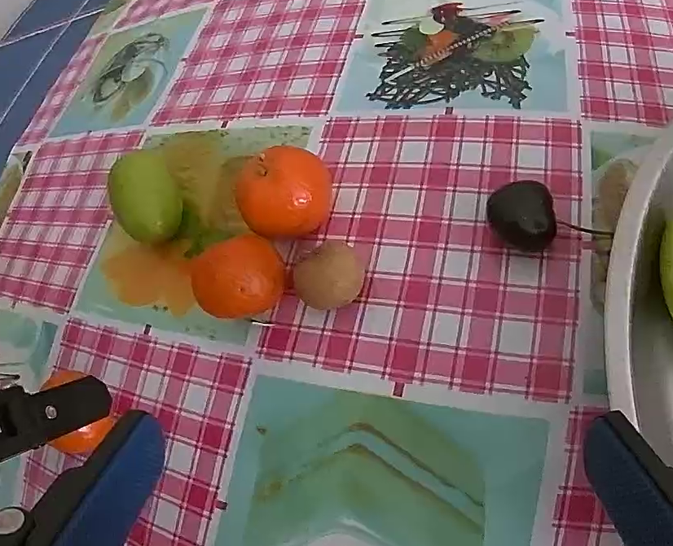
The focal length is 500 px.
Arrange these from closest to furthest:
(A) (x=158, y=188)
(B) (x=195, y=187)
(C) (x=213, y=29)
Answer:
(A) (x=158, y=188) < (B) (x=195, y=187) < (C) (x=213, y=29)

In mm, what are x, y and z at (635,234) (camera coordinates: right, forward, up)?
(93, 136, 12)

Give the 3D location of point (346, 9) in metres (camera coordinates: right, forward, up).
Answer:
(0.004, 0.276, 0.161)

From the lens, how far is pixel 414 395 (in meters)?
0.172

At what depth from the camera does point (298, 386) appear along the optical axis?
18.8cm

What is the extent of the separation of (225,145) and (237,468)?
163 mm

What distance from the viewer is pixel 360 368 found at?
18.3cm

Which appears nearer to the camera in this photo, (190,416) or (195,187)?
(190,416)

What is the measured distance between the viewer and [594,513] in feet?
0.440

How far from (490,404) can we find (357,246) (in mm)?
84

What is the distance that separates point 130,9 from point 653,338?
0.465 metres

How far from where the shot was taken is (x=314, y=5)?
0.288 metres

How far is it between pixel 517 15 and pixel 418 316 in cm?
17.8

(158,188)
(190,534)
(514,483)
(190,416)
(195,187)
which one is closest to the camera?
(514,483)

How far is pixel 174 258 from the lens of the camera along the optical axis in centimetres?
23.6

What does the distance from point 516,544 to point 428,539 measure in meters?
0.030

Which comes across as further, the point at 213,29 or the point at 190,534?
the point at 213,29

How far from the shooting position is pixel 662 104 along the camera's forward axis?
7.29 inches

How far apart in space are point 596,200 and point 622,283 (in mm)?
60

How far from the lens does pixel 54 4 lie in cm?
50.0

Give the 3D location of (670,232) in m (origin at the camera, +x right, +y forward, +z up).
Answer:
(0.109, 0.137, 0.013)

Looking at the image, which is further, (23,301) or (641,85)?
(23,301)

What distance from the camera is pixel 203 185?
0.250 m
